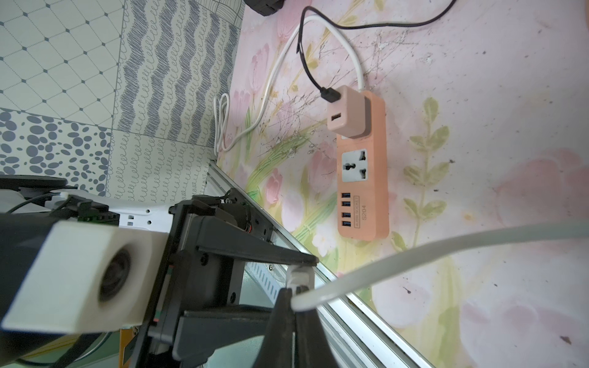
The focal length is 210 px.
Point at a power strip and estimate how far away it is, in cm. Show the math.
Location: (363, 188)
Edges: (338, 166), (386, 165)
Span in pixels = √((386 − 338)² + (166 − 165)²) = 48 px
Physical span ≈ 5.6 cm
Distance from the camera = focal length × physical span ÷ span in pixels = 210 × 5.6 ÷ 48 = 24.5 cm
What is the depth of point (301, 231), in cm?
34.6
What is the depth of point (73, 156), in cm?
49.8
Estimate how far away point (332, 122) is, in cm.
21.6
